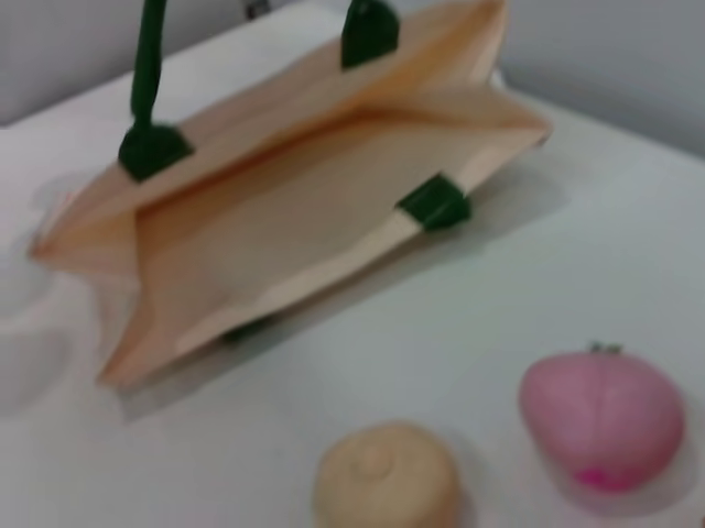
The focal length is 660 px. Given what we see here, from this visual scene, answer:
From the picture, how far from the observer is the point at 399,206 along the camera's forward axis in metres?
0.44

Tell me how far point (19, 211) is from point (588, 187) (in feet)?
1.62

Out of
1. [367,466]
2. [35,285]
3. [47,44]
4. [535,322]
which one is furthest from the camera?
[47,44]

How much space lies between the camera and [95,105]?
0.78 m

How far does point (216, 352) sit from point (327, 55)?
0.798ft

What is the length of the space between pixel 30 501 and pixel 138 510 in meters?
0.07

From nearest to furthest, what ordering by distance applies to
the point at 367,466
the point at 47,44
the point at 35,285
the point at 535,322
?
the point at 367,466 → the point at 535,322 → the point at 35,285 → the point at 47,44

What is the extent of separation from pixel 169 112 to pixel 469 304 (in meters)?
0.46

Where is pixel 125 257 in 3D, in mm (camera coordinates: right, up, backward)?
(-151, 5, -430)

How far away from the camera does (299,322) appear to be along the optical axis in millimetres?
421

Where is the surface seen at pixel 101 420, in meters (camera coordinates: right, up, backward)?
(-0.151, -0.091, -0.393)

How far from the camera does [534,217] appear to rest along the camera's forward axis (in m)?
0.45

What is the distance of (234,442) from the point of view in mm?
360

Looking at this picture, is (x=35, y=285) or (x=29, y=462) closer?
(x=29, y=462)

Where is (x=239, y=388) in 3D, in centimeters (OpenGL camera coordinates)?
(-7.0, -7.2, -38.9)

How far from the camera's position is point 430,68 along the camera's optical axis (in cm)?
48.2

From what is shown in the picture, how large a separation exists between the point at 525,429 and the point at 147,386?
225mm

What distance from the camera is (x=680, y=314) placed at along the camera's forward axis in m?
0.36

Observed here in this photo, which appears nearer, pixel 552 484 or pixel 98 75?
pixel 552 484

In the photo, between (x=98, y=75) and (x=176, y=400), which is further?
(x=98, y=75)

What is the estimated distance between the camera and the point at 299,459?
1.123 feet

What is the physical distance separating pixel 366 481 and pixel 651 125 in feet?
1.28

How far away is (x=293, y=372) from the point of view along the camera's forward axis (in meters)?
0.39
